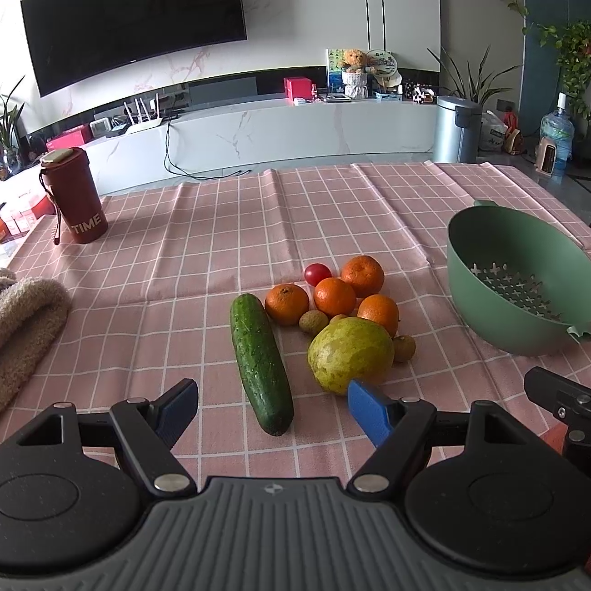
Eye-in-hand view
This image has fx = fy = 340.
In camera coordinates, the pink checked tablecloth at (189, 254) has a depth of 44.8 centimetres.
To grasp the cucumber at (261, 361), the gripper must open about 3.7 centimetres.
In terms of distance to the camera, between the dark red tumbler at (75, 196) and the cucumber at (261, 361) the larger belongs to the dark red tumbler.
